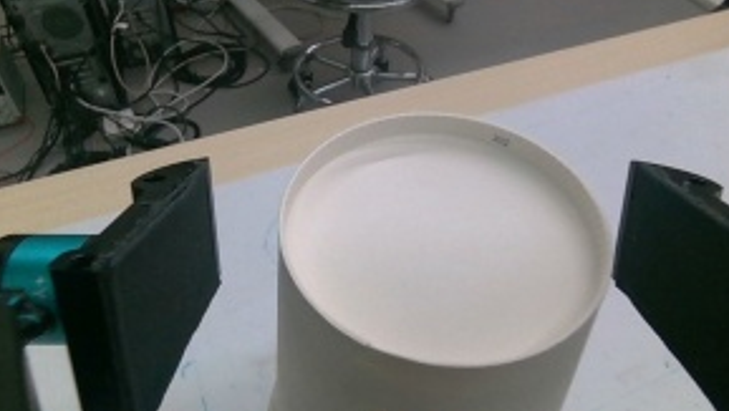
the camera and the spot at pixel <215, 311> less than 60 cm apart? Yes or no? yes
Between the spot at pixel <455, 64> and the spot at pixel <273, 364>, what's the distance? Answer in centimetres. 145.9 cm
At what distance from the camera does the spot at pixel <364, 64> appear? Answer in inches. 49.8 in
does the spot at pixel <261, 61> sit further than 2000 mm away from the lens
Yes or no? no
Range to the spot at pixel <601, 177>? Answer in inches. 13.9 in
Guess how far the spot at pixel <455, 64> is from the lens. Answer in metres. 1.600 m
